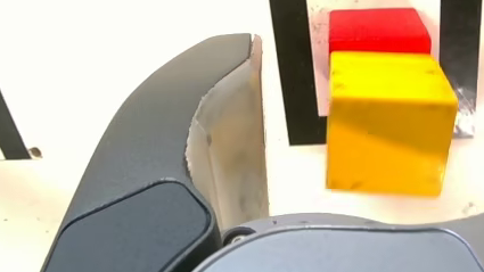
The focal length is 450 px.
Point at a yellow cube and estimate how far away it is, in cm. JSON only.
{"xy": [393, 105], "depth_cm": 14.4}
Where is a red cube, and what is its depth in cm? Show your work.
Pixel: (391, 29)
Edges: (329, 30), (426, 30)
Span in the image = 426 - 329 = 97 px
Actual span ≈ 3.9 cm
Depth = focal length · actual span / span in the image = 450 · 3.9 / 97 = 18.1 cm
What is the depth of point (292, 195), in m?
0.267
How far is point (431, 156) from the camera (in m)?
0.149
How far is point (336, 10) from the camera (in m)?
0.214
